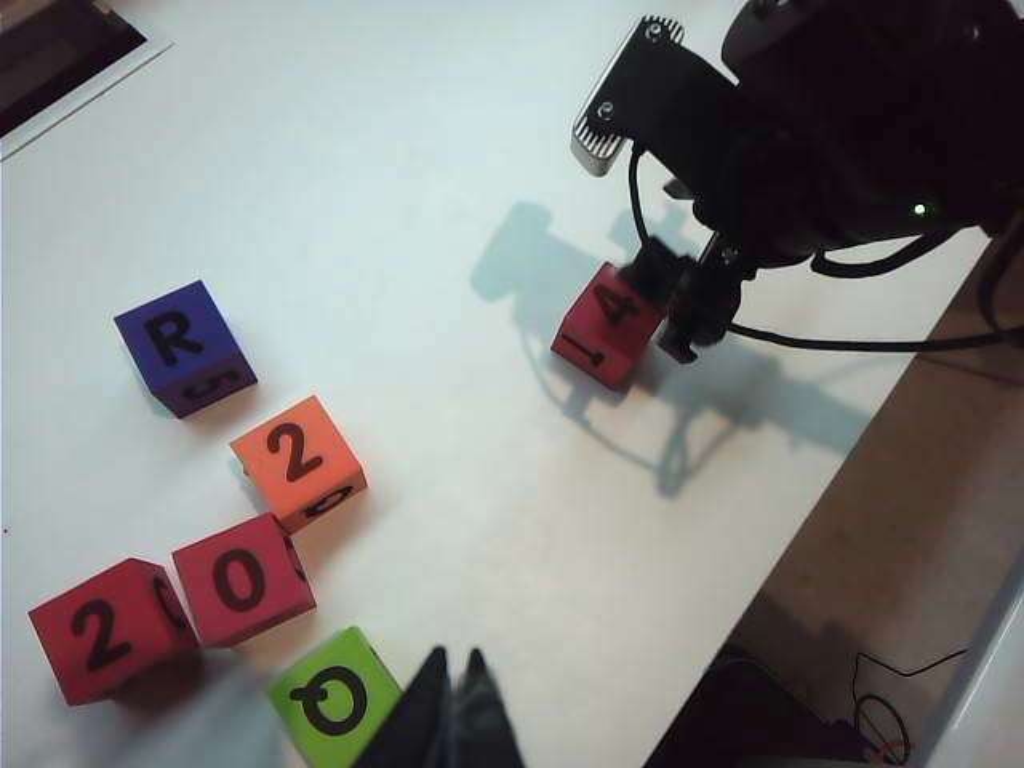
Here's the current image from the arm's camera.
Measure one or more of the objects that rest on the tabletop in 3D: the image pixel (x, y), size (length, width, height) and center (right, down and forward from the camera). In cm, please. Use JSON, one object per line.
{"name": "blue letter block", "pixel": [181, 344], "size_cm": [5.6, 5.0, 5.1], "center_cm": [-18.6, -1.6, 43.0]}

